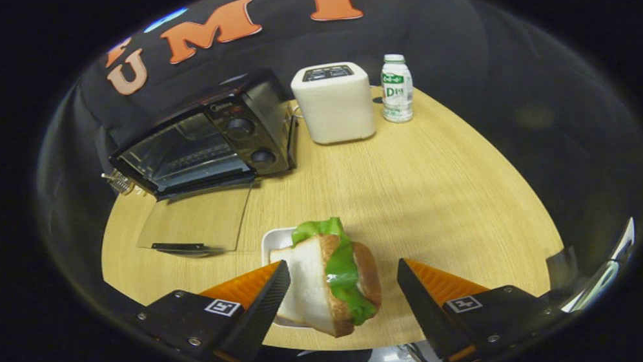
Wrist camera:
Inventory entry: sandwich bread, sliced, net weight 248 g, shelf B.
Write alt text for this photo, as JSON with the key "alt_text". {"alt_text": "Wide-angle view of a wooden table with a toaster oven, a white toaster, a small bottle and bread with lettuce on a white plate between two orange and black gripper jaws."}
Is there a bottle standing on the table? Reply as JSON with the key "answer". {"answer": "yes"}
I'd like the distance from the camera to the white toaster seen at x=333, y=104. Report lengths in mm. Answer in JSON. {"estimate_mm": 305}
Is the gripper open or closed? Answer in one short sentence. The gripper is open.
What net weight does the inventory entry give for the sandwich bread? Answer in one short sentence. The entry gives a net weight of 248 g.
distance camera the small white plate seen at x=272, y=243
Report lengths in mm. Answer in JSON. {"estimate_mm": 240}
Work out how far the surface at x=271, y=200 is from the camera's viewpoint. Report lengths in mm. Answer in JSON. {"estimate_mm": 327}
